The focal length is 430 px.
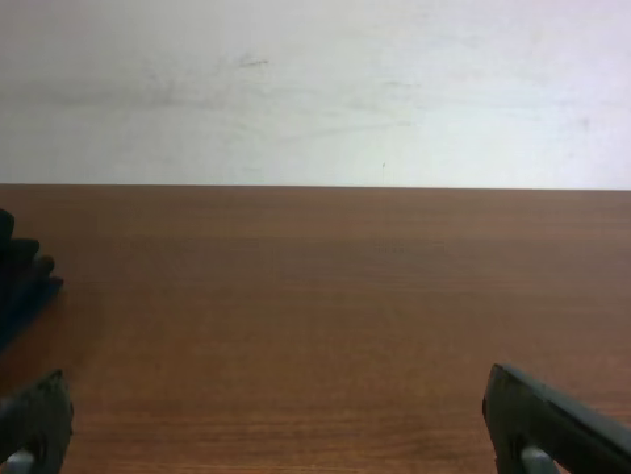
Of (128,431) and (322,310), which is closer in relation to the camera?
(128,431)

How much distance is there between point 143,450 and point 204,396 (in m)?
0.052

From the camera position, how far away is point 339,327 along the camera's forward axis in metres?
0.367

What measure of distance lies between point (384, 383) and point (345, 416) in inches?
1.71

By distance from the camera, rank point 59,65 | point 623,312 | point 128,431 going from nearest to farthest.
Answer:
point 128,431 → point 623,312 → point 59,65

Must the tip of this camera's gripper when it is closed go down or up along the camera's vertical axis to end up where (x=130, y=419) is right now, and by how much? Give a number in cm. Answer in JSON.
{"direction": "down", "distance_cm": 8.7}

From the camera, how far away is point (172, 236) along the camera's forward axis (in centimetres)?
48.8

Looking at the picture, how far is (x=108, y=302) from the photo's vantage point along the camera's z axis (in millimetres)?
379

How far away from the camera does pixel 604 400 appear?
1.039 feet

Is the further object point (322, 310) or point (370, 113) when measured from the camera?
point (370, 113)

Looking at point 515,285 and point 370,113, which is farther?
point 370,113

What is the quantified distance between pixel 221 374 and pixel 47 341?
5.87 inches

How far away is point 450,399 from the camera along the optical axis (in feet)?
1.009

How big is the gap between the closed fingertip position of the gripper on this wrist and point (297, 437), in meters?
0.201

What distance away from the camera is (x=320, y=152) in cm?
60.8

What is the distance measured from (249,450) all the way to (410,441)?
0.103m

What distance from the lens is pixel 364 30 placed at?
53.6 centimetres

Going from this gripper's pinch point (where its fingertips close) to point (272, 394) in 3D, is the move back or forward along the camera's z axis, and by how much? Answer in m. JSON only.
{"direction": "forward", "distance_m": 0.206}

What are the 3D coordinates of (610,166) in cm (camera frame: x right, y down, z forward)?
(42.3, -10.1, 64.4)

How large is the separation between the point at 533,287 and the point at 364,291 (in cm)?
16.7

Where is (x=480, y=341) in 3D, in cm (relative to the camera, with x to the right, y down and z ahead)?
(13.5, 8.6, 36.2)

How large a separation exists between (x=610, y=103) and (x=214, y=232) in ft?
1.808

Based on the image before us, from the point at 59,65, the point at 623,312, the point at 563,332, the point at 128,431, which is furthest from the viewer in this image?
the point at 59,65

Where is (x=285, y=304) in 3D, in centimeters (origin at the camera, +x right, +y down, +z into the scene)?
(-2.8, 6.2, 39.0)

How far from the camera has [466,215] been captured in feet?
1.869

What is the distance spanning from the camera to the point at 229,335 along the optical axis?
1.149 ft

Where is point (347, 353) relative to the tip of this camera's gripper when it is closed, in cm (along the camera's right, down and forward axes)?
(3.3, 5.8, 24.6)
